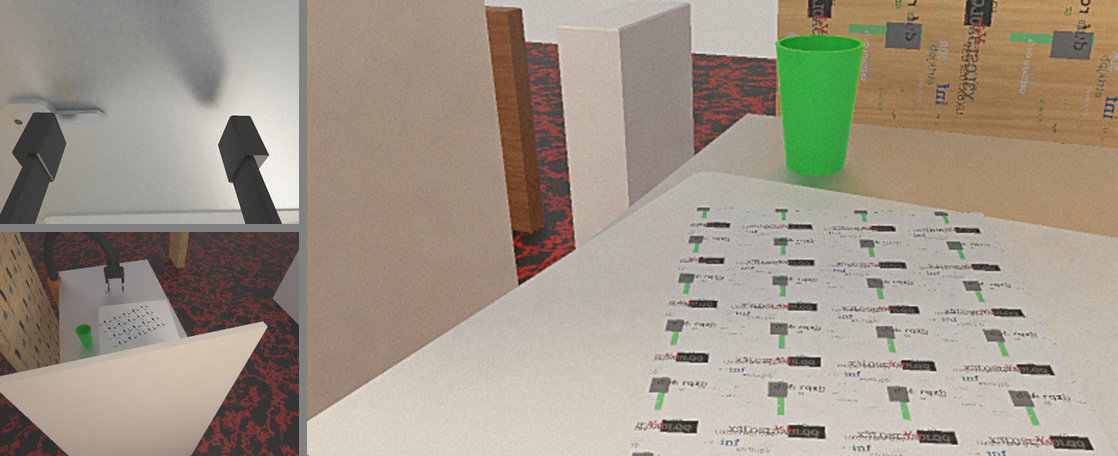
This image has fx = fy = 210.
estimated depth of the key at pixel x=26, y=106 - 3.9 inches
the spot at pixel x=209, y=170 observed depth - 5.7 inches
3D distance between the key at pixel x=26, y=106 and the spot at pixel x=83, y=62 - 1.5 inches
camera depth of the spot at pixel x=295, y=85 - 3.7 inches
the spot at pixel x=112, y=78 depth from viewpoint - 3.7 inches
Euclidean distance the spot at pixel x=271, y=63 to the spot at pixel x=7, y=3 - 4.0 inches
